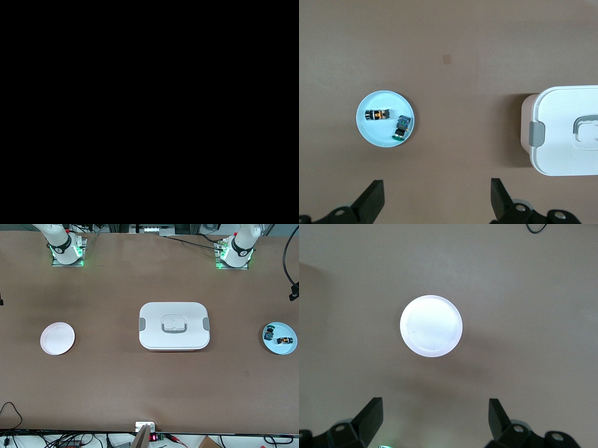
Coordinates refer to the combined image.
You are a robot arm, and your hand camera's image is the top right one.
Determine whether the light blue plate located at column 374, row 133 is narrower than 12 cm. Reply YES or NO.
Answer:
NO.
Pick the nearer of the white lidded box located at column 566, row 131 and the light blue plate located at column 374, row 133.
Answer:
The nearer one is the white lidded box.
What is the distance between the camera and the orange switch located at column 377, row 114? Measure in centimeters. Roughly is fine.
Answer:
I'd say 56 cm.
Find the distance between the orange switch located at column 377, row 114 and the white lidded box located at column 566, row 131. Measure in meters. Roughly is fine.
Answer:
Roughly 0.53 m.
